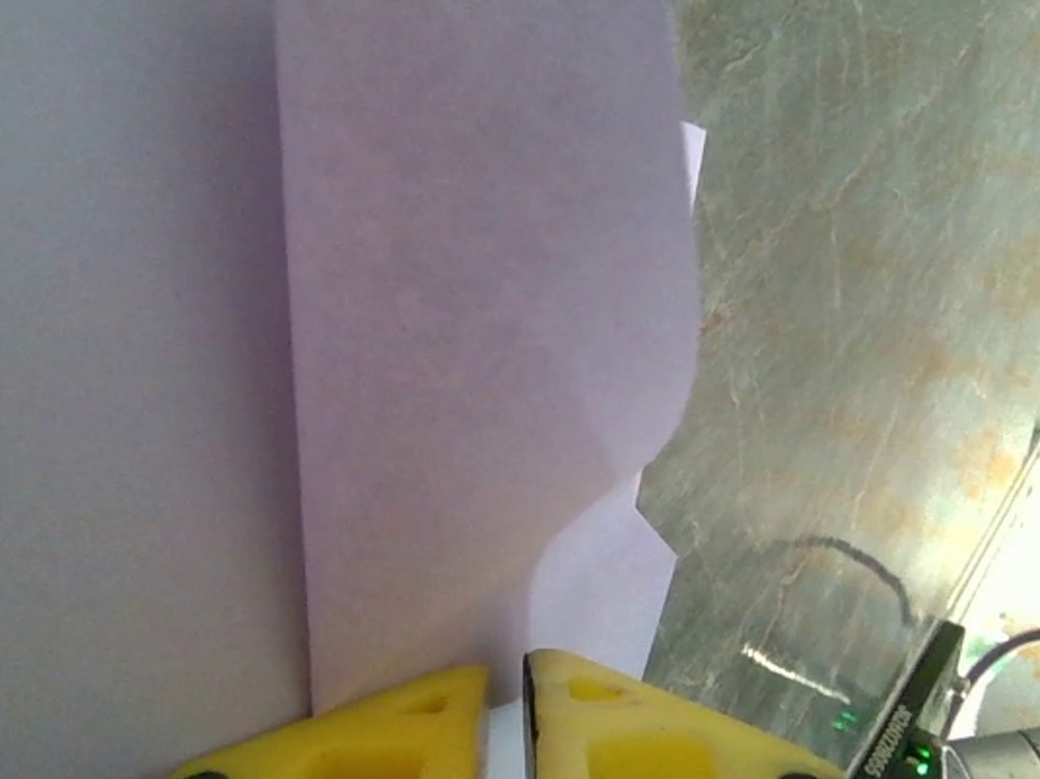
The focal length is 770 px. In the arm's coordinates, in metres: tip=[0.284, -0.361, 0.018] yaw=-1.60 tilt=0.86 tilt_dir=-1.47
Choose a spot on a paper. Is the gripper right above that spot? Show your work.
Paper: pixel (492, 270)
Where the gripper would land: (485, 681)
Error right in the picture ≈ 0.004 m
Error up in the picture ≈ 0.051 m
Picture right, in the arm's axes = (cos(yaw), sin(yaw)) = (cos(-1.60), sin(-1.60)) = (-0.029, -1.000)
Picture up, in the arm's axes = (-sin(yaw), cos(yaw)) = (1.000, -0.029)
Move = error right · picture right + error up · picture up = 0.004 · (-0.029, -1.000) + 0.051 · (1.000, -0.029) = (0.051, -0.005) m
Goal = tip + move = (0.284, -0.361) + (0.051, -0.005) = (0.335, -0.366) m
Length of the move = √(0.051² + (-0.005)²) = 0.051 m
Lined up (within 0.02 m)? 0.051 ≥ 0.02, so no
